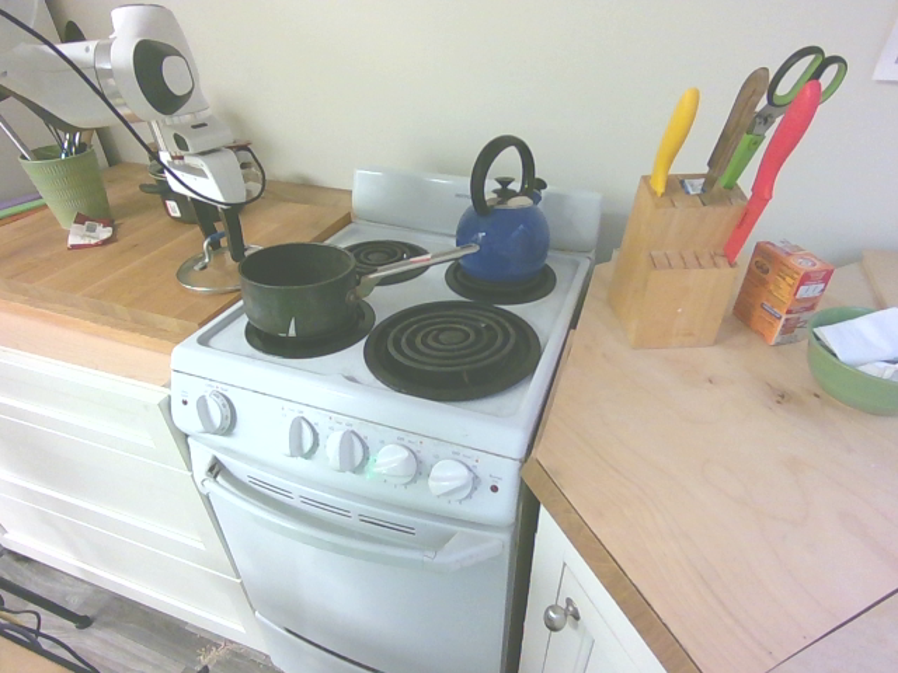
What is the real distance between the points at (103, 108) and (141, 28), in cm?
10.9
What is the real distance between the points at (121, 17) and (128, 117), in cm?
12.4
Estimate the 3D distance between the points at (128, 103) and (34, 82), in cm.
9.3
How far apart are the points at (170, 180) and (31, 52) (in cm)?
27.0
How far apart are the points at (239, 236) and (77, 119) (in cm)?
24.5
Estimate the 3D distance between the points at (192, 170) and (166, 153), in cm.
7.7
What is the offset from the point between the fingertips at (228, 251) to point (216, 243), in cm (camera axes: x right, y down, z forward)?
-2.8, -1.8, 2.2
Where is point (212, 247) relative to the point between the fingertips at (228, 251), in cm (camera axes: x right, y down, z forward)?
-3.4, -1.0, 1.9
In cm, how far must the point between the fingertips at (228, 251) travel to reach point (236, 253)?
5.1
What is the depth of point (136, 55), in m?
0.628
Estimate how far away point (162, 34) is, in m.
0.688
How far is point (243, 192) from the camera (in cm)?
77.8
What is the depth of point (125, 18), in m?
0.668
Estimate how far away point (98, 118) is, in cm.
66.7
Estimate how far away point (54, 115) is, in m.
0.656
